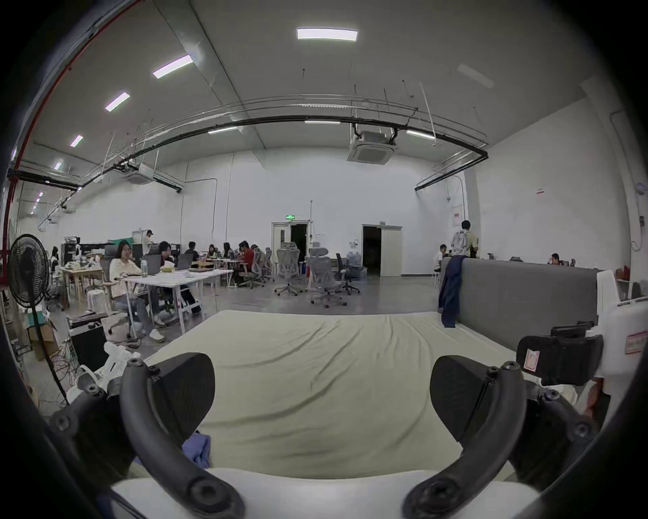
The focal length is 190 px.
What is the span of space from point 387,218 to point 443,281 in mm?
6463

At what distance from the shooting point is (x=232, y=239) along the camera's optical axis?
23.709ft

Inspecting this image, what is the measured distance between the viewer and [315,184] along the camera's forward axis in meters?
7.26

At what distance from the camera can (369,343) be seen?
1.05 meters

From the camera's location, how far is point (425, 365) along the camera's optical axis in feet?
2.50

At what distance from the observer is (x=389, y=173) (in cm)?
730.1

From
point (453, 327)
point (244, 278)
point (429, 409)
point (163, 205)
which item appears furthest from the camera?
point (163, 205)

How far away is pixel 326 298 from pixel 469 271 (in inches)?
109.54

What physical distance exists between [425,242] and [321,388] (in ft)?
26.80

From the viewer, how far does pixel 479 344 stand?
2.801 feet

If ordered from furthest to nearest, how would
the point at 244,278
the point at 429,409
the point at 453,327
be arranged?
the point at 244,278 > the point at 453,327 > the point at 429,409

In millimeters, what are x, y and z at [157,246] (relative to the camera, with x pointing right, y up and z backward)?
(-2516, 214, -2187)

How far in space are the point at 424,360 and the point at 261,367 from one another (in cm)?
80.2

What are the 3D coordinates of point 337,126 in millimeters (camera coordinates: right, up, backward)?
(460, 4635, -5604)

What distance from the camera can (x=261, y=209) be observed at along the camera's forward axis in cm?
723.6

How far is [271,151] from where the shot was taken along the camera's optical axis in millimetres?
7130

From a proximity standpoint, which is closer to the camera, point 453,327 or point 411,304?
point 453,327

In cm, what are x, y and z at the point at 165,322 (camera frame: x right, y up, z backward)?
(-215.5, -84.3, -195.1)

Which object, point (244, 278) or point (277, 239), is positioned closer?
point (244, 278)

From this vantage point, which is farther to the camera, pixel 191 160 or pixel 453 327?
pixel 191 160

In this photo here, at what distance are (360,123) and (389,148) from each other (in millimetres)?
863

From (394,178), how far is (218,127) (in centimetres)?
677.2

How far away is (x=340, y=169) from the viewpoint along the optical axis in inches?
285.60
